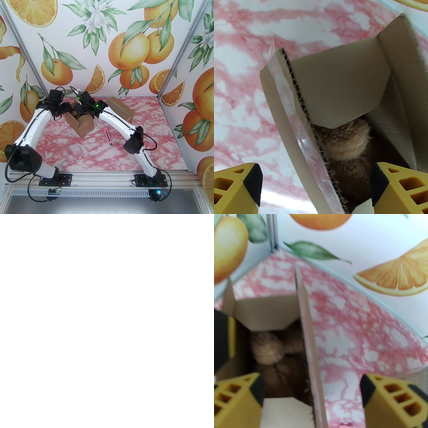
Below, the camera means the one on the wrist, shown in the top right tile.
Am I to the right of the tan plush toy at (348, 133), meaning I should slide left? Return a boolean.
False
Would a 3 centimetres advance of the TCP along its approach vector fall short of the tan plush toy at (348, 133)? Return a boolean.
True
